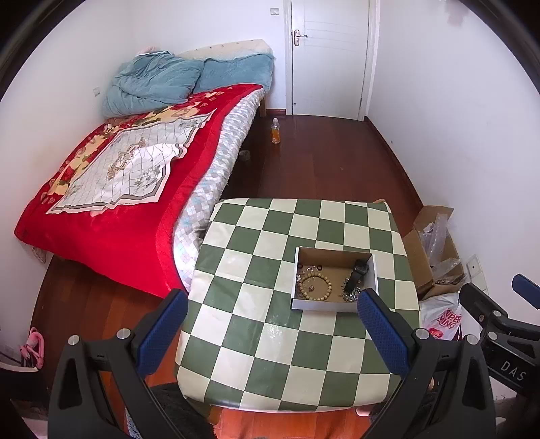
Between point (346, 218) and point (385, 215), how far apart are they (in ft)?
0.455

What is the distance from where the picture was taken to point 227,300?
1.439 feet

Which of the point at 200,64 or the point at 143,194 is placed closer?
the point at 143,194

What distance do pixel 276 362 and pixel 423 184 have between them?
1.339 m

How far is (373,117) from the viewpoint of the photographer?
1.792 meters

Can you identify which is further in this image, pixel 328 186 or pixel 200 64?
pixel 200 64

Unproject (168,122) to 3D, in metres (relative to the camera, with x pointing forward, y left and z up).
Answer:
(1.067, 0.649, 0.677)

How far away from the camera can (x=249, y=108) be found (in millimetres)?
1165

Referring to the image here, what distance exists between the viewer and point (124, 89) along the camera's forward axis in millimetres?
1192

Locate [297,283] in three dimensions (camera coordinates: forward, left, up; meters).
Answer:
(0.458, -0.058, -0.122)

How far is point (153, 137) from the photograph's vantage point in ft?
3.076

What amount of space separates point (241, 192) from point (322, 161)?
0.676 m

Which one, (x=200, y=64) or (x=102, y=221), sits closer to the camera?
(x=102, y=221)

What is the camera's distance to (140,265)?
54.9cm

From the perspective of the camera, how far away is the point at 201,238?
57.3 cm

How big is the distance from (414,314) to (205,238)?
0.582 meters

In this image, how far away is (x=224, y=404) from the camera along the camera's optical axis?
0.961 feet
